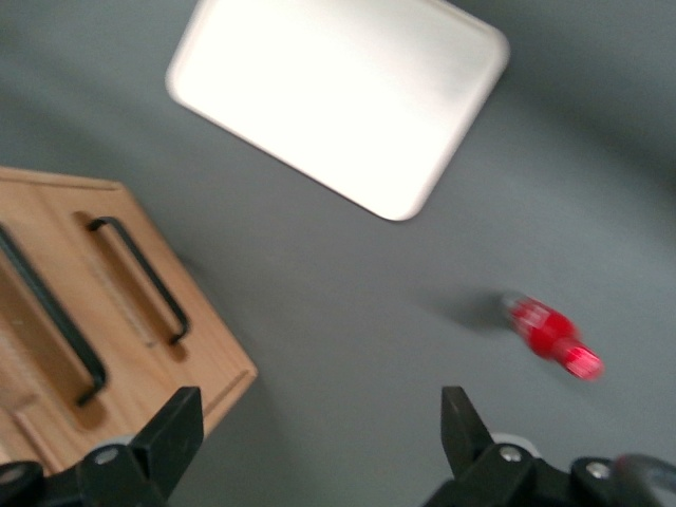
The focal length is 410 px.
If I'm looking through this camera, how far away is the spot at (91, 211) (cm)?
49.3 centimeters
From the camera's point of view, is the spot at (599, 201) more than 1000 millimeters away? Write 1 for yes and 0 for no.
0
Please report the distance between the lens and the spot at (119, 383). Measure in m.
0.375 meters
